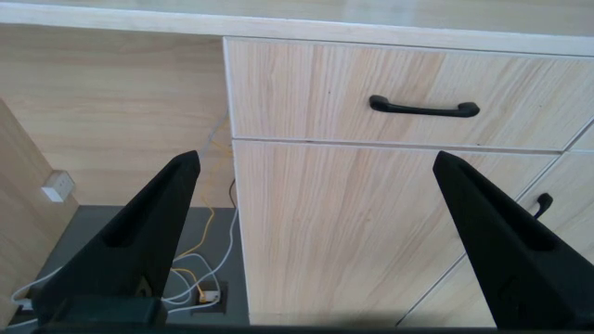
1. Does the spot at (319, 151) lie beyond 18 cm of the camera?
yes
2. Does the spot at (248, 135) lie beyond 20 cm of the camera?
yes
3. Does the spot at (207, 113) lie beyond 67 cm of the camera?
yes
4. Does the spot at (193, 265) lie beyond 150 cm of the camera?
no
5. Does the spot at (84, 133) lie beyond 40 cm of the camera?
yes
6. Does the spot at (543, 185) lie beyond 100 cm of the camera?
no
